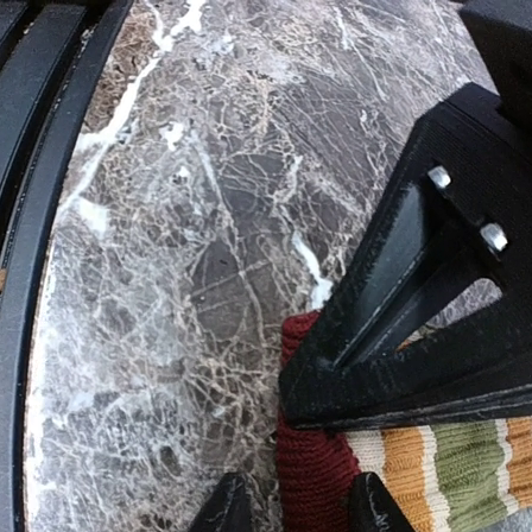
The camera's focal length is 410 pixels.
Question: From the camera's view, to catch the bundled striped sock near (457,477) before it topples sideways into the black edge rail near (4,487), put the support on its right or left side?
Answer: left

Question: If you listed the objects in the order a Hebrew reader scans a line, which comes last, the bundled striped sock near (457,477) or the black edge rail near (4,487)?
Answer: the black edge rail

